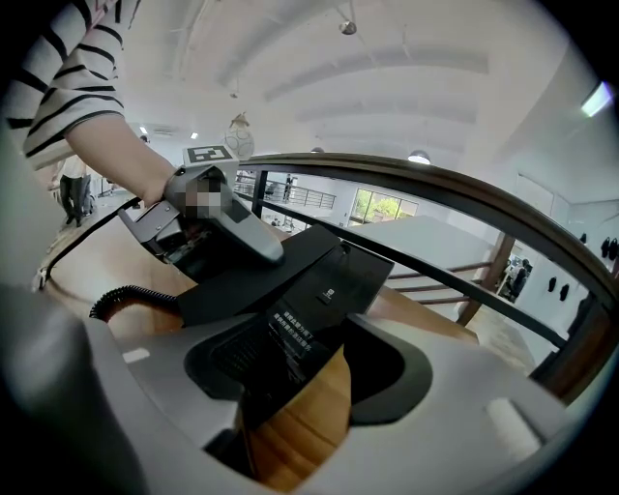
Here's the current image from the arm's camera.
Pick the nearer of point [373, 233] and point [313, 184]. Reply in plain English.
Of point [373, 233] and point [313, 184], the camera is closer to point [373, 233].
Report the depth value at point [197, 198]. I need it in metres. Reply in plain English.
The distance between the camera and point [197, 198] comes out to 0.12m.
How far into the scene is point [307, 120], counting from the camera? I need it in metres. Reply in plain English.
Judging by eye, point [307, 120] is 4.71m from the camera.
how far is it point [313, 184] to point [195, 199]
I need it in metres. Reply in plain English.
The 3D distance between point [313, 184] and point [195, 199] comes to 7.28m.
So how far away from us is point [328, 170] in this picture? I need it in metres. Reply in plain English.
Point [328, 170] is at a depth of 0.46m.
